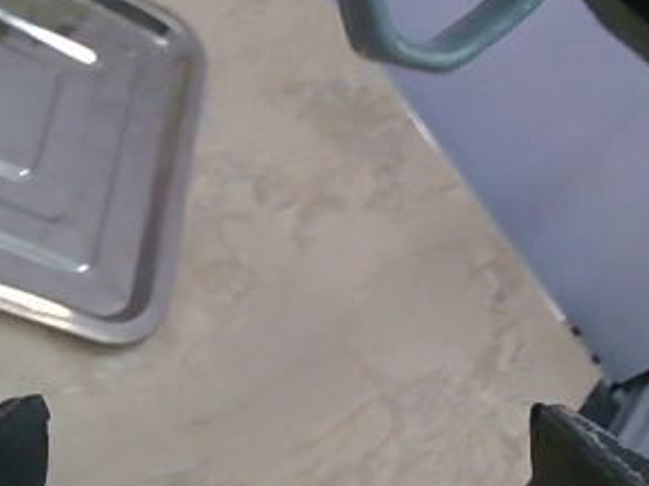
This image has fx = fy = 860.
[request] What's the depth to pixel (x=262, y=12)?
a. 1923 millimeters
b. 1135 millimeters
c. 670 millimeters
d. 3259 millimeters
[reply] c.
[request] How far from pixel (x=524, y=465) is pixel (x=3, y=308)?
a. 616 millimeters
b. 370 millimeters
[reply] b.
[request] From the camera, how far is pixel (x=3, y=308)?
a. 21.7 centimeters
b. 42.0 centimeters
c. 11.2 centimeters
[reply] b.
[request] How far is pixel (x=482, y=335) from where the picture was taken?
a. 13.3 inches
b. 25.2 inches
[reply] b.
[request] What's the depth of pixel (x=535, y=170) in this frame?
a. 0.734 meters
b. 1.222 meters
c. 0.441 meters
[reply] a.
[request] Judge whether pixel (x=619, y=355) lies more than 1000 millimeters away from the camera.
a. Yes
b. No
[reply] b.
